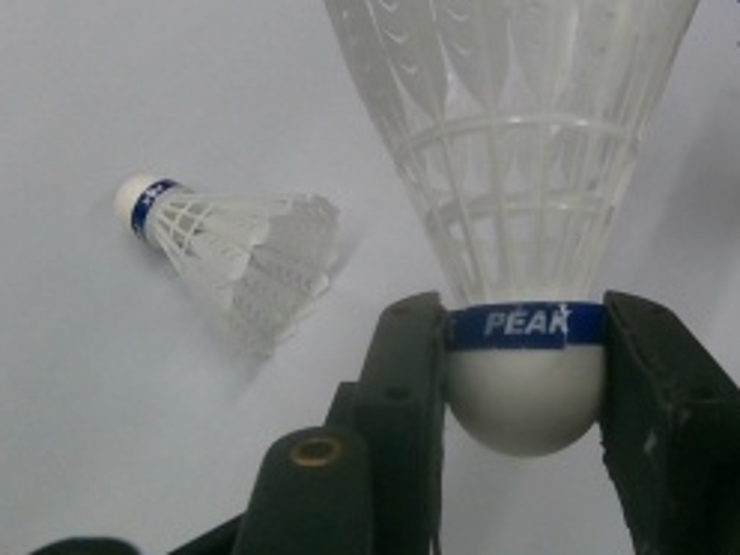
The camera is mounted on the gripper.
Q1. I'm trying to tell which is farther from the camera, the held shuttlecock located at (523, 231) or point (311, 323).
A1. Point (311, 323)

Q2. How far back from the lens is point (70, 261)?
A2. 26.0 cm

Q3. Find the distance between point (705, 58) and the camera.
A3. 36.8 cm

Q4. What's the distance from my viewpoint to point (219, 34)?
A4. 31.9 cm

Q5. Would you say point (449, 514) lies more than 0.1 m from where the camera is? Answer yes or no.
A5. Yes

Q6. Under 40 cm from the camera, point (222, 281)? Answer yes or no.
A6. Yes

